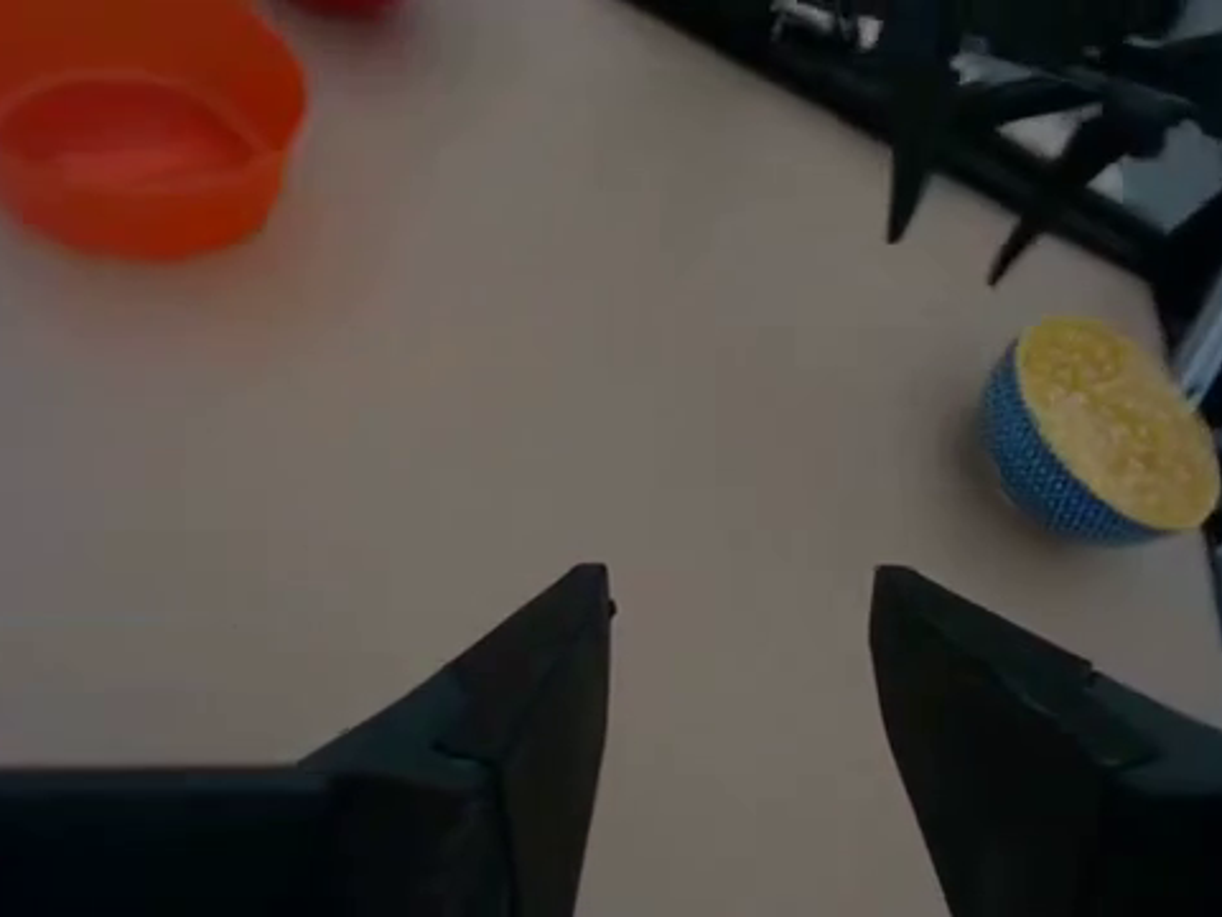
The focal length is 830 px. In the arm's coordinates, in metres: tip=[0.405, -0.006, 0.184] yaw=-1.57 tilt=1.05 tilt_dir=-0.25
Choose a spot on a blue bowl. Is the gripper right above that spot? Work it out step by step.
Blue bowl: at (1045, 487)
Where the gripper would land: (473, 869)
Gap right in the picture: about 0.227 m
Gap up in the picture: about 0.171 m
Picture right, in the arm's axes = (cos(yaw), sin(yaw)) = (cos(-1.57), sin(-1.57)) = (0.001, -1.000)
Picture up, in the arm's axes = (-sin(yaw), cos(yaw)) = (1.000, 0.001)
Move = gap right * picture right + gap up * picture up = 0.227 * (0.001, -1.000) + 0.171 * (1.000, 0.001) = (0.171, -0.227) m
Goal = tip + move = (0.405, -0.006) + (0.171, -0.227) = (0.576, -0.233) m
Length of the move = sqrt(0.171^2 + (-0.227)^2) = 0.284 m
Lined up (within 0.02 m)? 0.284 >= 0.02, so no
